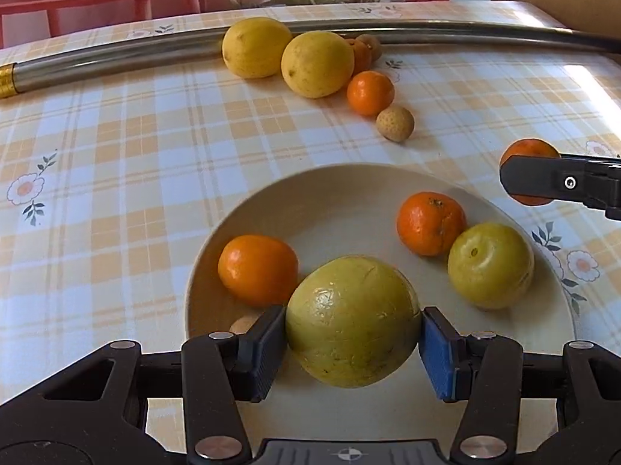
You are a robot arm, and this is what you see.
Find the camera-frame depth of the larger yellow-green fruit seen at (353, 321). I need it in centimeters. The larger yellow-green fruit seen at (353, 321) sits 12.3 cm from the camera.
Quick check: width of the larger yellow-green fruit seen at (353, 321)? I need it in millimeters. The breadth of the larger yellow-green fruit seen at (353, 321) is about 41 mm.
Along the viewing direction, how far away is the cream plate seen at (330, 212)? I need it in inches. The distance between the lens and the cream plate seen at (330, 212) is 10.6 in.
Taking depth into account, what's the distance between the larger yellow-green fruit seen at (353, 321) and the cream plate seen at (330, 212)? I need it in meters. Measured in 3D, the distance from the larger yellow-green fruit seen at (353, 321) to the cream plate seen at (330, 212) is 0.150 m.
